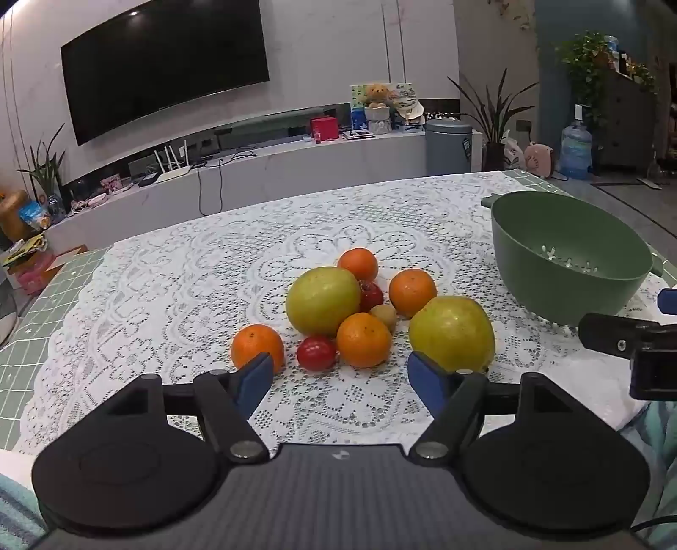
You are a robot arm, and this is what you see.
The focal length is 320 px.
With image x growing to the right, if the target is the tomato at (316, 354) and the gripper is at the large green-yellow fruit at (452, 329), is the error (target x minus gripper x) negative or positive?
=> negative
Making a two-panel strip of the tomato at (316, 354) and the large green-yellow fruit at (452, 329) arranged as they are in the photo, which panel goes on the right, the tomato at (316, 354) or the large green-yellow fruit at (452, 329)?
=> the large green-yellow fruit
